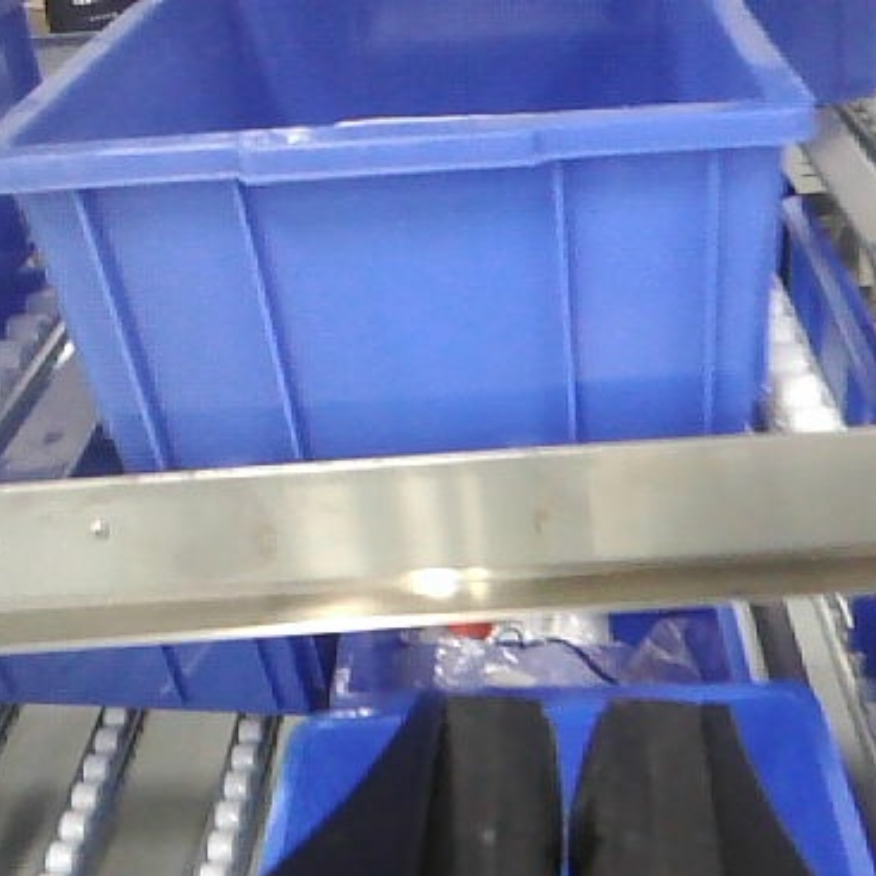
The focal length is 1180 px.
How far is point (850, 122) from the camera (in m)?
1.043
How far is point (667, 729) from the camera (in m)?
0.110
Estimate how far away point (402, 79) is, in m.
0.948
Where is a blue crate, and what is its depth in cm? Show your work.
Location: (342, 227)
Opposite edges: (36, 235), (774, 235)
Size in the image = 774 − 36 = 738 px
Actual size ≈ 32.9 cm
Distance from the camera = focal length × actual size ÷ size in the image = 1180 × 32.9 ÷ 738 = 52.6 cm
